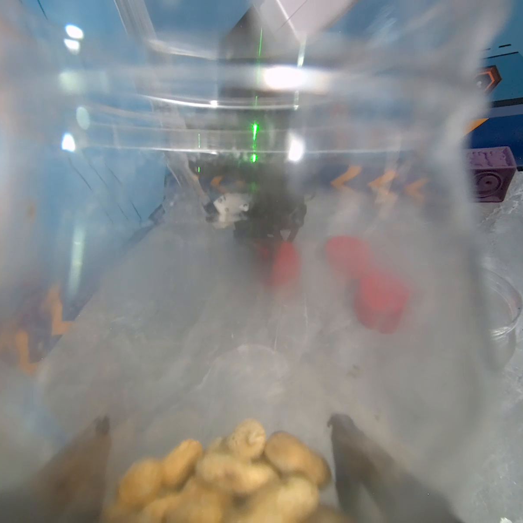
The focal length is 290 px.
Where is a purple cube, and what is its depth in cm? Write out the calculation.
Pixel: (492, 162)
Edges: (490, 148), (495, 201)
Span in the image = √((495 - 490)² + (201 - 148)²) = 53 px
Actual span ≈ 7.4 cm
Depth = focal length · actual span / span in the image = 290 · 7.4 / 53 = 40.5 cm
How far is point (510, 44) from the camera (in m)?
0.435
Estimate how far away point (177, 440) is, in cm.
19.7
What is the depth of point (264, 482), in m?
0.071
